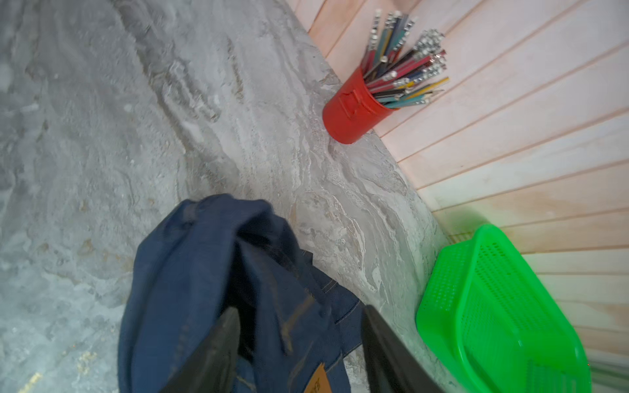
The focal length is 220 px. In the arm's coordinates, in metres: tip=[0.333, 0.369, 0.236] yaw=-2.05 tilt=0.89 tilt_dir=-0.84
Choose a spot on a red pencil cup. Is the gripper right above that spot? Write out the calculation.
Red pencil cup: pixel (352, 112)
Spot straight below the gripper: (228, 292)
Offset right in the picture ~ 0.161 m
Offset up in the picture ~ 0.257 m
Picture right, in the arm's axes = (cos(yaw), sin(yaw)) = (cos(-2.05), sin(-2.05)) = (-0.461, -0.887)
Picture up, in the arm's axes = (-sin(yaw), cos(yaw)) = (0.887, -0.461)
Move = offset right * picture right + offset up * picture up = 0.161 * (-0.461, -0.887) + 0.257 * (0.887, -0.461) = (0.154, -0.261) m
New position = tip + move = (0.333, 0.369) + (0.154, -0.261) = (0.487, 0.108) m
Length of the move = sqrt(0.154**2 + (-0.261)**2) = 0.303 m
Lined up (within 0.02 m)? 0.303 >= 0.02, so no
